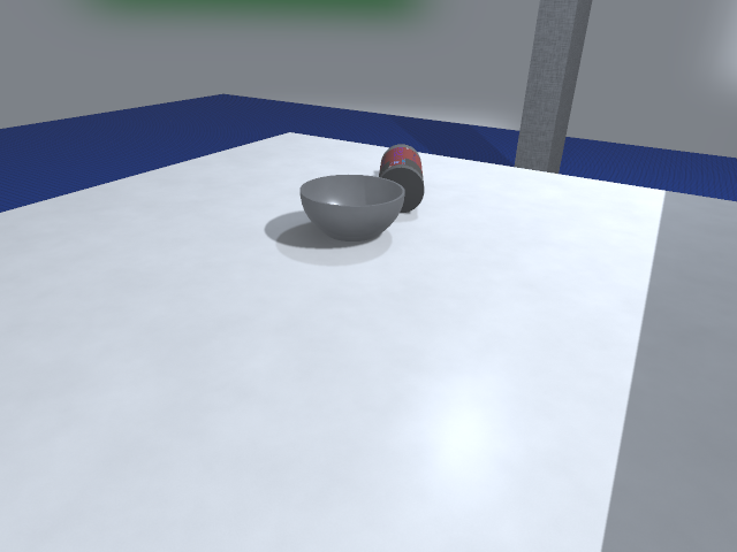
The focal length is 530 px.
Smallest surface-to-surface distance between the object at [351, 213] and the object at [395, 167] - 1.4 centimeters
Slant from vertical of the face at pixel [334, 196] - 25°
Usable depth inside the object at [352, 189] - 4.8 centimeters
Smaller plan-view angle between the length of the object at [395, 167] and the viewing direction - 3°
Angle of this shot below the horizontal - 27°
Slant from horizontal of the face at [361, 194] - 66°
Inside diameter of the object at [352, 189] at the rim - 11.5 centimeters
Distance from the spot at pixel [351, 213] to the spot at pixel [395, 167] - 14.1 centimeters
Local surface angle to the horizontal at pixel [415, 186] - 90°
